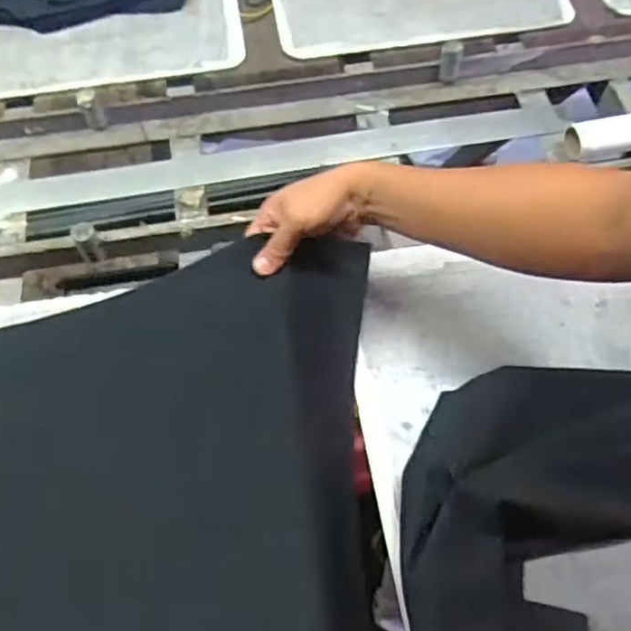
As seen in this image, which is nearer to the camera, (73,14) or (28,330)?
(28,330)

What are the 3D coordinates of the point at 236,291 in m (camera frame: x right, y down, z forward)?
(-0.079, -0.025, 0.650)

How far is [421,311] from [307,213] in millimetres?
185

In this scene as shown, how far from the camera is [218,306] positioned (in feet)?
2.145

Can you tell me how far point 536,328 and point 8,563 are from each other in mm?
553

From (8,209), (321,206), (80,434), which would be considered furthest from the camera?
(8,209)

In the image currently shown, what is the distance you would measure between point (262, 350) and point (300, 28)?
1.598 feet

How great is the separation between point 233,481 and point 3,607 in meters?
0.228

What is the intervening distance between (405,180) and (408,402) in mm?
217

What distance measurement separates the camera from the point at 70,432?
0.645m

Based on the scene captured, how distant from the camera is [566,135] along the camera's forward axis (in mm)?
824

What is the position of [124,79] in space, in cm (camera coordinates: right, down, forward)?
(-25.3, -31.3, 83.7)

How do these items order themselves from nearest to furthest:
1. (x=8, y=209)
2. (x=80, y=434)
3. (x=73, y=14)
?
1. (x=80, y=434)
2. (x=8, y=209)
3. (x=73, y=14)

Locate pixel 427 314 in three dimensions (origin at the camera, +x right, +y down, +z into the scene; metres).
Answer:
(0.115, -0.003, 0.692)

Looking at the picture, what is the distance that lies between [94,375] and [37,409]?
0.202ft

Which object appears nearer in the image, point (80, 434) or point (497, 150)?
point (80, 434)

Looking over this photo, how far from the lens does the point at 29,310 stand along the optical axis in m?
0.693

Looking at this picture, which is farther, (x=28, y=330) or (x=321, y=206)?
(x=28, y=330)

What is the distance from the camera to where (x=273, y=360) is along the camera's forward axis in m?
0.672

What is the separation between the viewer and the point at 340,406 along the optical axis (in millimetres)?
682

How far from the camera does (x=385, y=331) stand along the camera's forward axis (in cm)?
67.9

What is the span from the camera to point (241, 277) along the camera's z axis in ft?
2.117

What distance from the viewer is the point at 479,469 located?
23.26 inches
